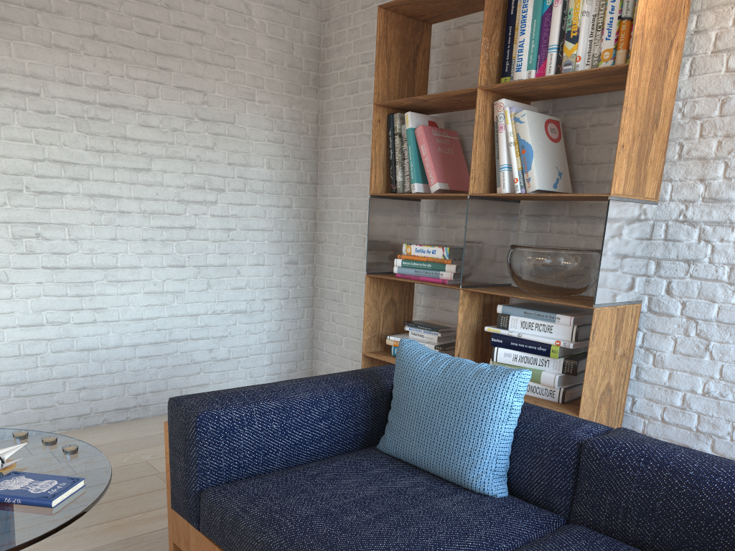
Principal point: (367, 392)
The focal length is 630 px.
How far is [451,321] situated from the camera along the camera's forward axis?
3.42m

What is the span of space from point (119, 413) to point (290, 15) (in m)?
2.57

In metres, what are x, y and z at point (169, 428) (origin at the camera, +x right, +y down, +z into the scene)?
(-0.63, 0.12, 1.98)

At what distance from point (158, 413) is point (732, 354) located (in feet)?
9.87

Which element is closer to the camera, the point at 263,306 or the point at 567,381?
the point at 567,381

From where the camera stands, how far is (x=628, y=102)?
2.15 m

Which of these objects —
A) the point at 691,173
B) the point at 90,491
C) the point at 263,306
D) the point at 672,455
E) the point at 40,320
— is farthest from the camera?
the point at 263,306

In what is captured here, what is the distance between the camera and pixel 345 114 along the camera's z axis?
12.6 ft

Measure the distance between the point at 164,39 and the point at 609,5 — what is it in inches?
89.7

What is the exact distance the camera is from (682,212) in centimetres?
244

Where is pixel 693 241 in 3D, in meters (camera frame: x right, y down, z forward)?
(1.26, -0.58, 2.42)

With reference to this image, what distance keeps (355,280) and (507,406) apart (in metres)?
2.32

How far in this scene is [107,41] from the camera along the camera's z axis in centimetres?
314

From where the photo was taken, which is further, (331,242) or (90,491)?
(331,242)

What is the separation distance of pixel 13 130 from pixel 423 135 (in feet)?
6.39

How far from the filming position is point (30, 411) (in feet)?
10.9

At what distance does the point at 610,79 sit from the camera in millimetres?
2304

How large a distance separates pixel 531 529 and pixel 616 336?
3.54 ft

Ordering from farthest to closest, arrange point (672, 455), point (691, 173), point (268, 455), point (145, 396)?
1. point (145, 396)
2. point (691, 173)
3. point (268, 455)
4. point (672, 455)

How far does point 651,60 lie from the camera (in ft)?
7.18

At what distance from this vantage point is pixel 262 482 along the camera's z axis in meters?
1.91

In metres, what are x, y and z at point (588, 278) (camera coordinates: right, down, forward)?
(0.90, -0.46, 2.53)

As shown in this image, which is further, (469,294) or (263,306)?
(263,306)
